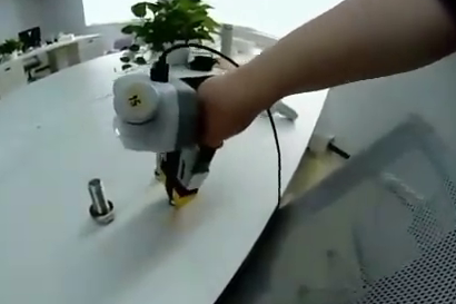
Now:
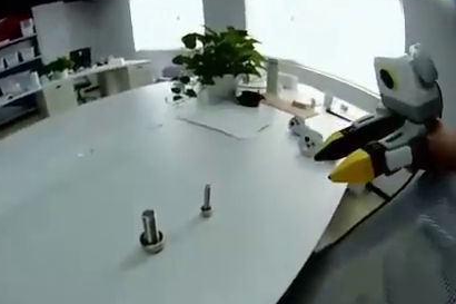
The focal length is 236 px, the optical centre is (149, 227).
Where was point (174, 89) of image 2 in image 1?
[123, 59]
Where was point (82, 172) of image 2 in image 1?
[31, 150]
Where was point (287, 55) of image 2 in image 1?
[242, 23]
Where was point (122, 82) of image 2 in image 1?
[73, 58]
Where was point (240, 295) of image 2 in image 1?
[201, 260]
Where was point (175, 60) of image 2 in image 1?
[124, 30]
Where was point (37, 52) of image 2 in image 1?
out of view
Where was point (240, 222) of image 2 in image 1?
hidden
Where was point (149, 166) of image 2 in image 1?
[98, 137]
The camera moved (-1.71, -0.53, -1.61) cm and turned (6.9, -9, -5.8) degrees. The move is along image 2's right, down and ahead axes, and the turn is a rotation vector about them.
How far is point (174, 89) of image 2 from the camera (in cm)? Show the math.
Match in image 1: (123, 59)
Lens distortion: too large to triangulate
Estimated depth ≈ 85.9 cm
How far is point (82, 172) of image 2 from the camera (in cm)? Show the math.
Match in image 1: (31, 150)
Lens distortion: too large to triangulate
Estimated depth ≈ 55.8 cm
